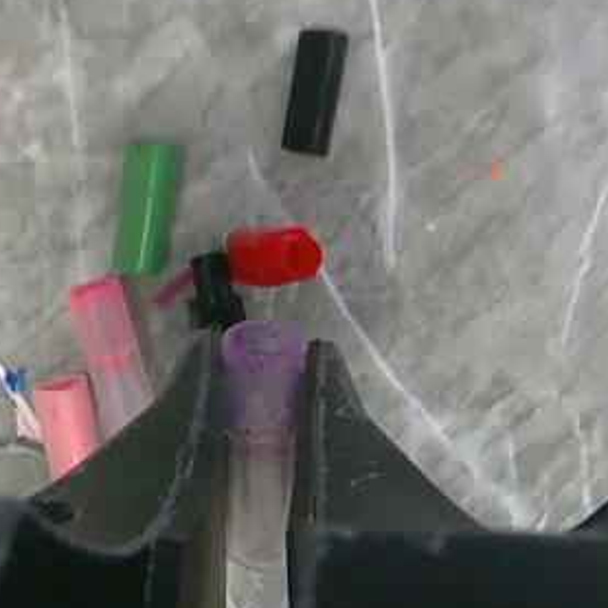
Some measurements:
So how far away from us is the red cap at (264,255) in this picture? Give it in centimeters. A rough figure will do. The depth is 19 centimeters.
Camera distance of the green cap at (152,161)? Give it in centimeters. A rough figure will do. Roughly 19 centimeters.
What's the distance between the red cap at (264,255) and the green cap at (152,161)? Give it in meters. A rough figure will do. Around 0.03 meters.
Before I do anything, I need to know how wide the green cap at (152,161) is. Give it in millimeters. The green cap at (152,161): about 13 millimeters.
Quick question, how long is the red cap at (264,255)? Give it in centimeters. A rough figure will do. That's around 2 centimeters.
